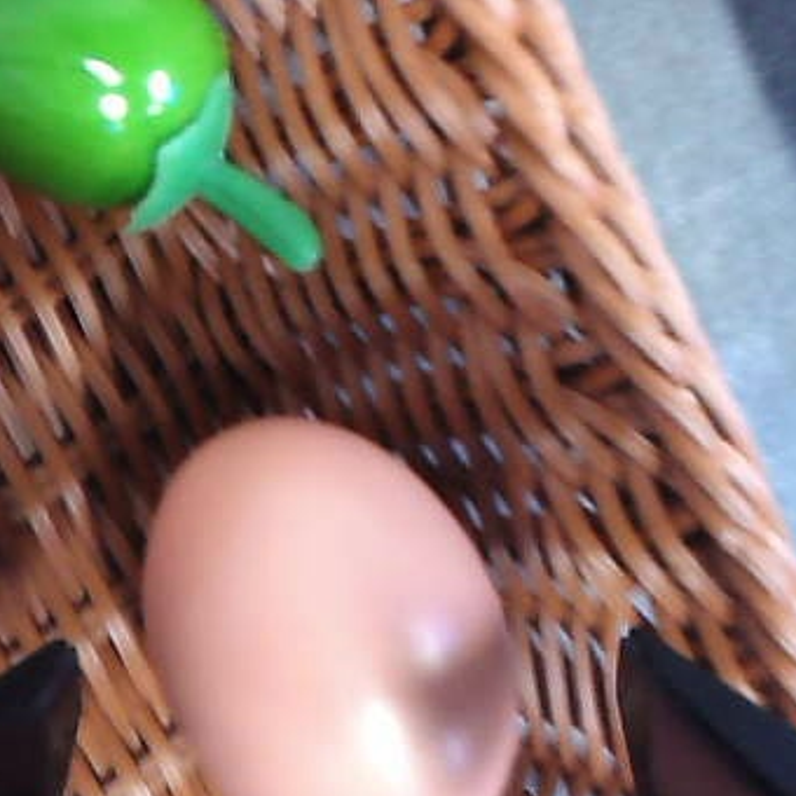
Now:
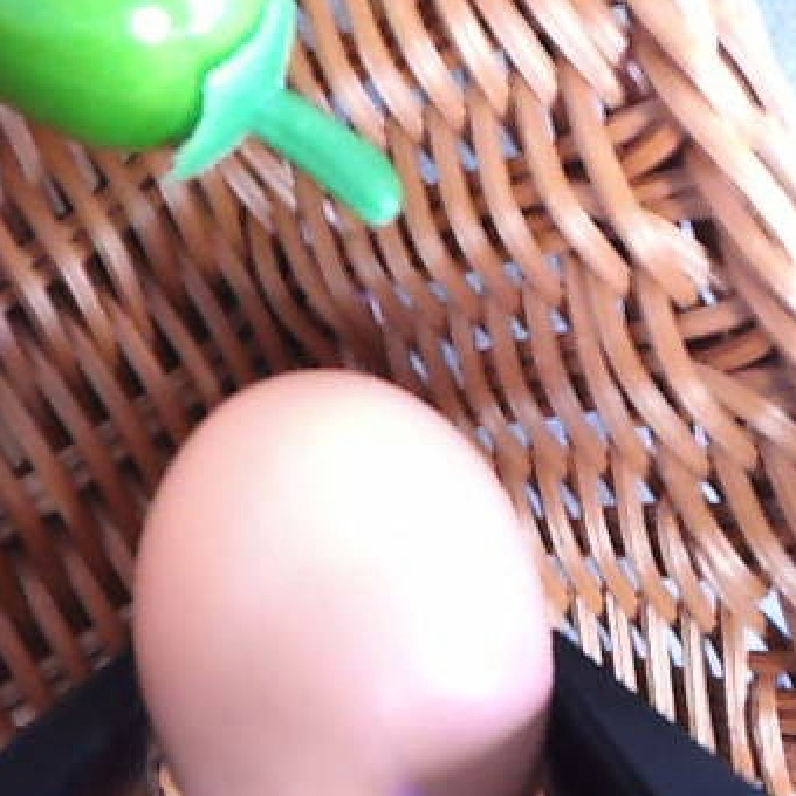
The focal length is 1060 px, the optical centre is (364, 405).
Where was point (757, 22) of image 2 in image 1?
[602, 115]
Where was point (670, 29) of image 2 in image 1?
[528, 120]
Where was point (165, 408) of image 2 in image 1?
[124, 431]
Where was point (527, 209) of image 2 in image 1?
[426, 260]
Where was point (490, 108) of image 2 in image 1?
[393, 179]
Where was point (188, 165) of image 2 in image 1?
[143, 219]
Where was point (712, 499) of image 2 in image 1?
[587, 507]
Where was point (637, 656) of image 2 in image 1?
[535, 650]
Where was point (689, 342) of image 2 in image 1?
[561, 372]
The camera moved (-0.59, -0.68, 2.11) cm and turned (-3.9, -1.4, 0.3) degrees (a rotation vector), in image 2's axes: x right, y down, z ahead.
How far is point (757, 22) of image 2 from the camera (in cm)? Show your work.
In image 1: (602, 115)
Lens distortion: small
Without the rotation = (602, 115) rotated by (3.9, 1.4, -0.3) degrees = (633, 33)
Shift in x = 633 - 757 = -124 px
Pixels from centre = 633 - 364 = 269 px
Depth = (focal length * move right - pixels from centre * move ahead) / shift = (1060 * (-0.59) - 269 * 2.11) / (-124) = (-625.4 - 567.59) / (-124) = -1192.99 / (-124) = 9.6 cm
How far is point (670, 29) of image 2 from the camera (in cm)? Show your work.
In image 1: (528, 120)
Lens distortion: small
Without the rotation = (528, 120) rotated by (3.9, 1.4, -0.3) degrees = (557, 39)
Shift in x = 557 - 670 = -113 px
Pixels from centre = 557 - 364 = 193 px
Depth = (focal length * move right - pixels from centre * move ahead) / shift = (1060 * (-0.59) - 193 * 2.11) / (-113) = (-625.4 - 407.23) / (-113) = -1032.63 / (-113) = 9.1 cm
